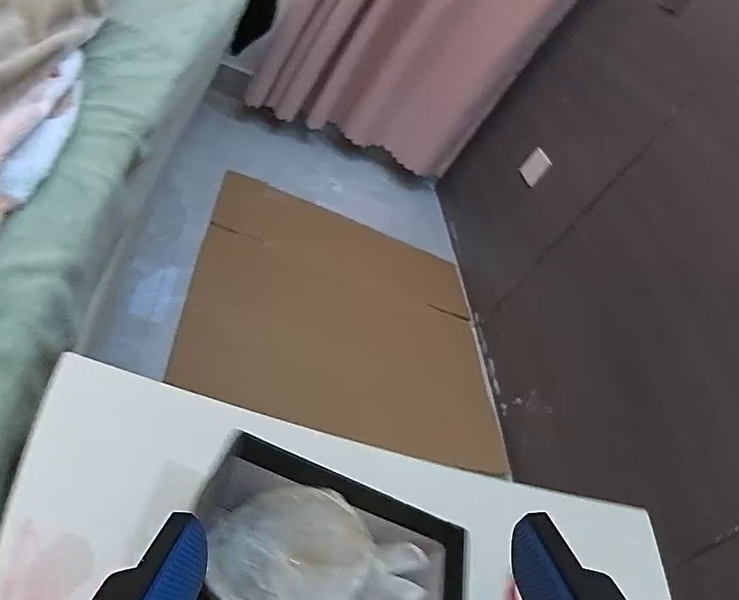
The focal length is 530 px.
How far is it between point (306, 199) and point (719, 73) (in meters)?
1.020

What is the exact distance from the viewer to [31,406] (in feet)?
0.720

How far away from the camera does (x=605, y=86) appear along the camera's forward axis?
1.143 meters

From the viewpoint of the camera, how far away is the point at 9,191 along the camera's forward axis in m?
0.261

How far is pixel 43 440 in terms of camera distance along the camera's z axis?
185mm

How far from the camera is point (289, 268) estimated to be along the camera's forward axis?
109.0cm

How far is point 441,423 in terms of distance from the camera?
3.265ft

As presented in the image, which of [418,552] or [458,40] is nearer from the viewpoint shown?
[418,552]

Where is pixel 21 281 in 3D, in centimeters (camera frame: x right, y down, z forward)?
(-18.9, -1.7, 24.3)

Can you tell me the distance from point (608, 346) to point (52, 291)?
89.4 centimetres

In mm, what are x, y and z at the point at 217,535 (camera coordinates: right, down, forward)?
(-53, 81, 165)

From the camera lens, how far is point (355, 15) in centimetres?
129.3

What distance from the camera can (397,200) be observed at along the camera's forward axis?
1584 mm

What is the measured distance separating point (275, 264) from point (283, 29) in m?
0.712

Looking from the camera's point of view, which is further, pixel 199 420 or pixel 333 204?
pixel 333 204

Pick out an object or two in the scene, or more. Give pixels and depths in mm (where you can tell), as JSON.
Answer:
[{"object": "cream table", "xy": [114, 435], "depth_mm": 205}, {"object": "clear plastic bag", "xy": [310, 556]}, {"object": "dark wall", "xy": [735, 214], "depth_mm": 727}]

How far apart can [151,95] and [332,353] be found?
619 mm

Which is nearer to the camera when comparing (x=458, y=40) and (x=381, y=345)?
(x=381, y=345)
